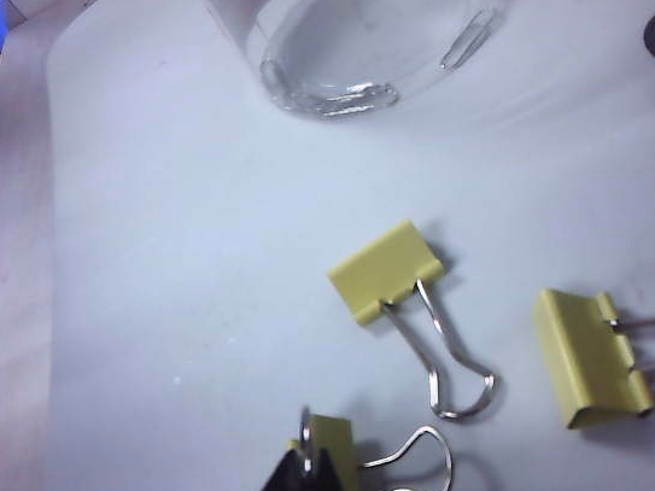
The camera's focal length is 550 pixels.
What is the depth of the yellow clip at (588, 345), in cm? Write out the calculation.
Actual size ≈ 2.5 cm
Endpoints: (573, 296), (611, 419)
Size in pixels = √((611 - 573)² + (419 - 296)²) = 129 px
Depth = focal length · actual size / size in pixels = 550 · 2.5 / 129 = 10.7 cm
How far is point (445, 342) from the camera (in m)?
0.13
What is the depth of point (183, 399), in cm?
14.5
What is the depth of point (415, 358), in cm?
12.8
